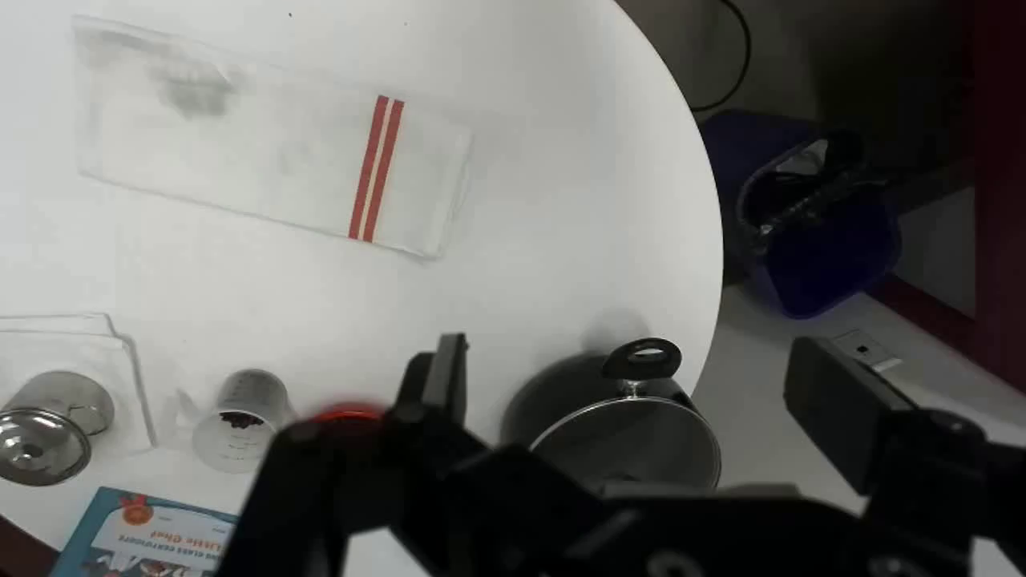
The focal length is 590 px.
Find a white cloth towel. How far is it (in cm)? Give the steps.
Position in the image: (236, 135)
Endpoints: (243, 213), (277, 67)
Apparent size = sqrt((277 - 243)^2 + (213 - 67)^2) = 150 px
Actual size: about 14.0 cm
Distance = focal length * actual size / apparent size = 590 * 14.0 / 150 = 55.1 cm
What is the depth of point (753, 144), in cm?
117.0
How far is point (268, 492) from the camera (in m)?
0.093
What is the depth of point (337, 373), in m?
0.658
